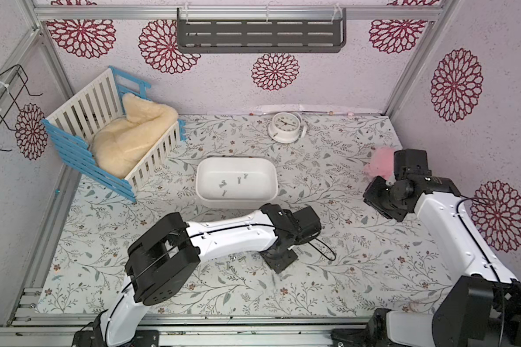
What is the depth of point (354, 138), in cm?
117.6
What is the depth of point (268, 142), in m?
1.163
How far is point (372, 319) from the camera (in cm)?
68.2
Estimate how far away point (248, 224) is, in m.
0.574
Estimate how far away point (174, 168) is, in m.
1.092
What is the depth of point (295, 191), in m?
1.026
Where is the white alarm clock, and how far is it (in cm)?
(285, 127), 115.3 cm
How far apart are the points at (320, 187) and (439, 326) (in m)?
0.594
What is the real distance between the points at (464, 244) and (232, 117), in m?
0.860
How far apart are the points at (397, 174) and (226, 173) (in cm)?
51.9
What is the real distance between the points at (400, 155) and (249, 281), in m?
0.483
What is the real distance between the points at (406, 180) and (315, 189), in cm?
43.0
